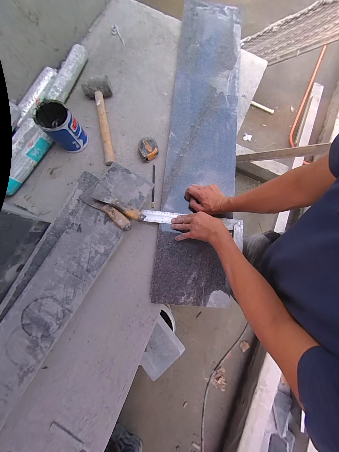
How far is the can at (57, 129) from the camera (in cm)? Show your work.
Opposite edges: (39, 104), (83, 149)
Actual size ≈ 21.1 cm
Apparent size = √((83 − 39)² + (149 − 104)²) = 63 px
Focal length ≈ 170 px
Distance = focal length × actual size ÷ apparent size = 170 × 21.1 ÷ 63 = 56.9 cm
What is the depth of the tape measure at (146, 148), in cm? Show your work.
Opposite edges: (147, 137), (147, 162)
Actual size ≈ 9.2 cm
Apparent size = 162 − 137 = 25 px
Distance = focal length × actual size ÷ apparent size = 170 × 9.2 ÷ 25 = 62.6 cm
